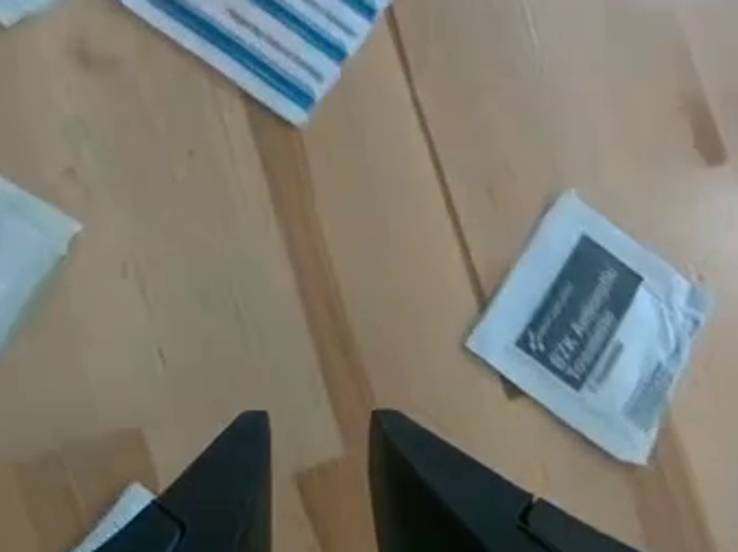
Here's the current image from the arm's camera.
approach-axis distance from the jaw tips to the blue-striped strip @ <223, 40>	4 inches
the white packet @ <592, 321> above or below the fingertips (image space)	above
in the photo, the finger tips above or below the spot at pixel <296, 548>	above
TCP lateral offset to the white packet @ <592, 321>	3 inches to the right
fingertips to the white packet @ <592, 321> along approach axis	3 inches
